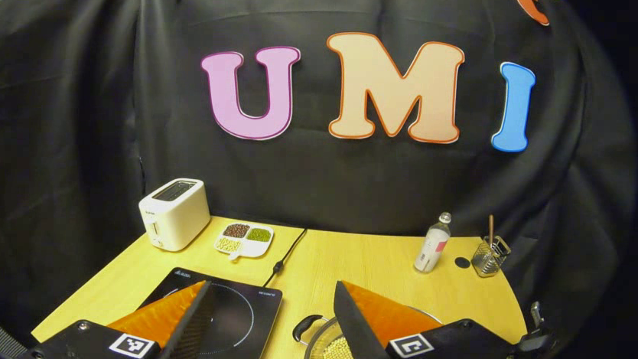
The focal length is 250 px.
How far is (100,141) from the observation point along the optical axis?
55.0 cm

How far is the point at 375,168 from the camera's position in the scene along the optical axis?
62.7cm

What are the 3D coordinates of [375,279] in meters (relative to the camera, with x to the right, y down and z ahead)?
(0.150, 0.276, 0.548)

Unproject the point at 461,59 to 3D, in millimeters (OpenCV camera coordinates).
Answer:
(384, -338, 475)

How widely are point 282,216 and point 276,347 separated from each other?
0.439m

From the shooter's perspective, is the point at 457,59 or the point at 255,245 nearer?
the point at 457,59

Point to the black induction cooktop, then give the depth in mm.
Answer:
(243, 328), 345 mm

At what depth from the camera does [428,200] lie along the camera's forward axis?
64.7 cm

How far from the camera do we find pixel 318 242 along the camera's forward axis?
0.689m

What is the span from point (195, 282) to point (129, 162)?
0.584m

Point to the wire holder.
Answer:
(488, 258)

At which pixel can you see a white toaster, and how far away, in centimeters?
[174, 212], 55.4 centimeters

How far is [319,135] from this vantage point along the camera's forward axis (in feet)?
1.996

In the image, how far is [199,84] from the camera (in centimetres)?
59.7

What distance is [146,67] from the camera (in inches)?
23.07

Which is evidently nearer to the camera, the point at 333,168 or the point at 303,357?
the point at 303,357

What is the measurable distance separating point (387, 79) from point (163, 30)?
71.2 centimetres

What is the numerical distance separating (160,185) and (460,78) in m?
1.013

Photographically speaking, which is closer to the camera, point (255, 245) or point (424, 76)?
point (424, 76)

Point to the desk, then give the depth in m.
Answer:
(373, 263), 0.608 m

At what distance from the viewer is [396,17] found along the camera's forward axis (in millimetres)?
459

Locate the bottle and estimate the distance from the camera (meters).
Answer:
(431, 252), 0.538 meters
